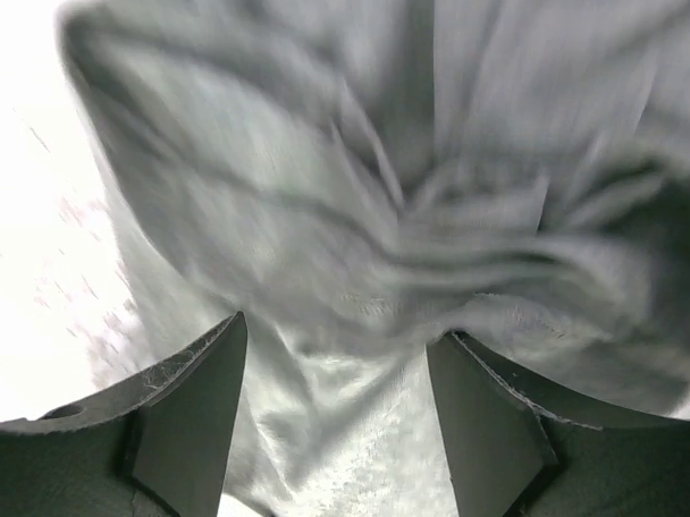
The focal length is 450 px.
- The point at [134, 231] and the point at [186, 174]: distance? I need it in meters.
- roughly 0.035 meters
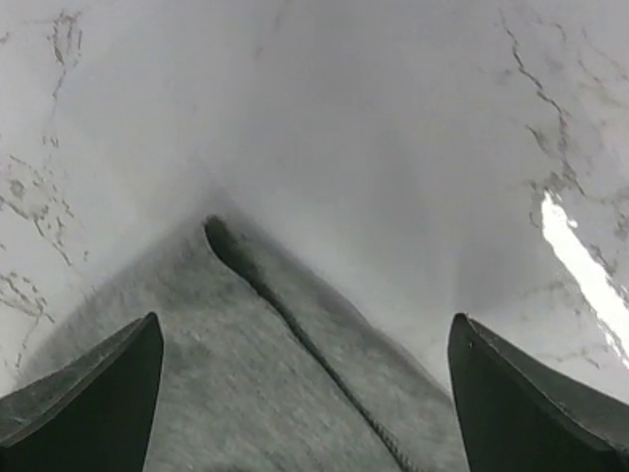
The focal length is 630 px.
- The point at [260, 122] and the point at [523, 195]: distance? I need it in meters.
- roughly 0.064 meters
